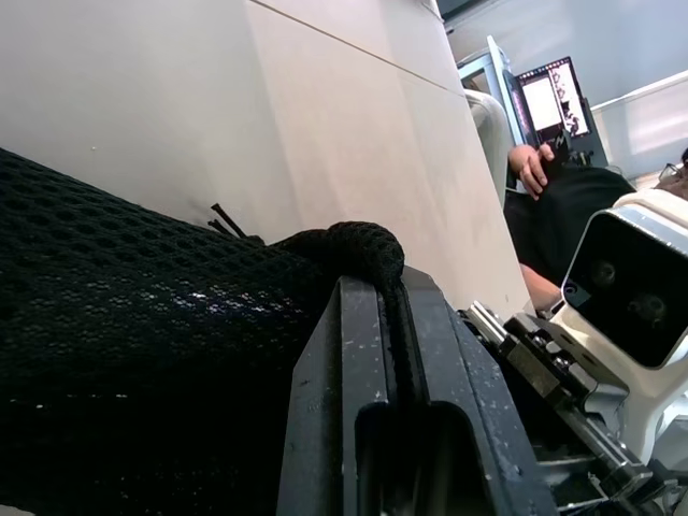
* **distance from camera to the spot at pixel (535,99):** 148 centimeters.
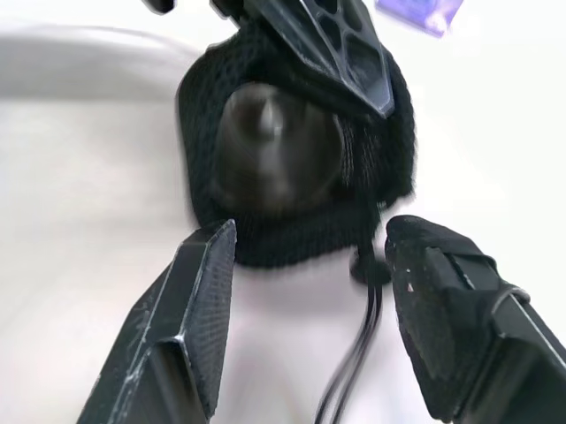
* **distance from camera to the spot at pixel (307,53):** 9 centimeters.
